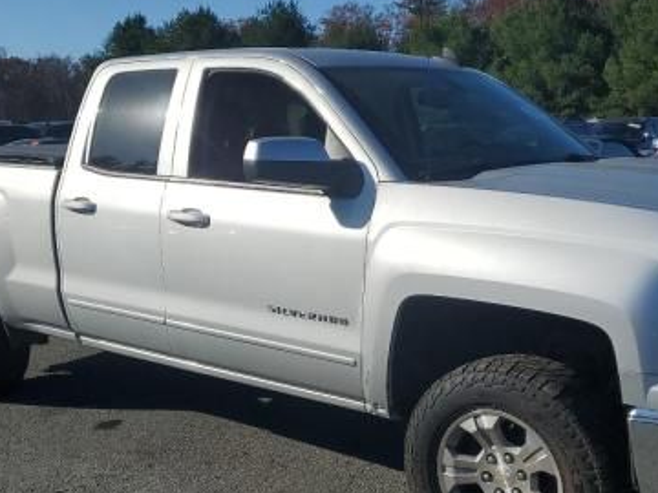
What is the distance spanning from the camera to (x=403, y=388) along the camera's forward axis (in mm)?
3904

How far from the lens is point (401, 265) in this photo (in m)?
3.64

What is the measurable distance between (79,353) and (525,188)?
177 inches

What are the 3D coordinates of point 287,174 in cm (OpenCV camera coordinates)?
(-15, -27, 373)

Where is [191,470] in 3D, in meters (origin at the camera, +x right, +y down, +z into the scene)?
(-0.66, 1.08, 4.71)

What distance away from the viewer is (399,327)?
147 inches

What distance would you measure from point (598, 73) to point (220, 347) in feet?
160

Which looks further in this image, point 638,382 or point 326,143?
point 326,143

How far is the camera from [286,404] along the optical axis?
5.74 m

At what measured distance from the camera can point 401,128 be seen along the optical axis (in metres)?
4.20

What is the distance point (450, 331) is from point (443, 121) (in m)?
1.07

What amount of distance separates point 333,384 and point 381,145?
0.99m

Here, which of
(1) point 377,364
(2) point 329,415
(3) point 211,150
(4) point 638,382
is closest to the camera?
(4) point 638,382

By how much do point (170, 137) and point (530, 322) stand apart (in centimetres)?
200

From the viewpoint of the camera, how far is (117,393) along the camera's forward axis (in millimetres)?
6055

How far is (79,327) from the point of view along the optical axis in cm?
517

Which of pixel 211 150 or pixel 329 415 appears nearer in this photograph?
pixel 211 150

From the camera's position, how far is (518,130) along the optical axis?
461 cm

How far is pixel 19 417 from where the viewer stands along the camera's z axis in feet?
18.5

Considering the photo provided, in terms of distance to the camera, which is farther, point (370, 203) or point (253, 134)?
point (253, 134)

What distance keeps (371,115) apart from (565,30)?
4898 cm

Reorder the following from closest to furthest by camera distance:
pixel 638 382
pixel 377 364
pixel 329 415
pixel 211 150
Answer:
pixel 638 382
pixel 377 364
pixel 211 150
pixel 329 415

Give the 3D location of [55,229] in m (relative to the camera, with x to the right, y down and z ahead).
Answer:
(-1.40, -0.09, 5.13)
